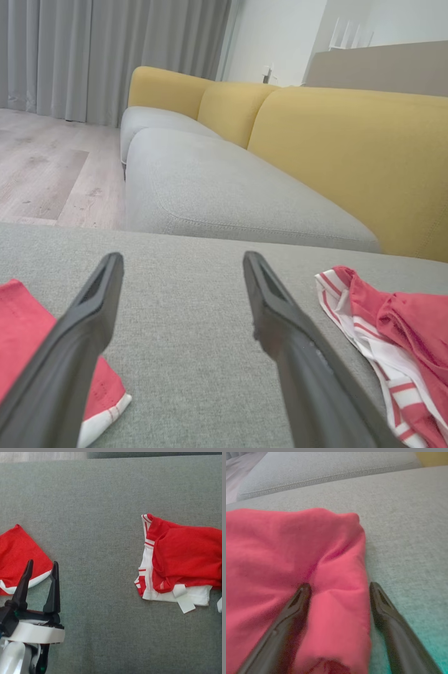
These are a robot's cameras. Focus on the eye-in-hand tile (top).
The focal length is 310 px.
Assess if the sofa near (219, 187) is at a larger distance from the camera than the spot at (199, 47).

no

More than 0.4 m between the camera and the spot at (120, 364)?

no

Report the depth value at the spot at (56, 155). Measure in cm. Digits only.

185

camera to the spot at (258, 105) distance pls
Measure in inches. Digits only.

65

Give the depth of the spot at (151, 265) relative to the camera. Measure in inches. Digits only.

12

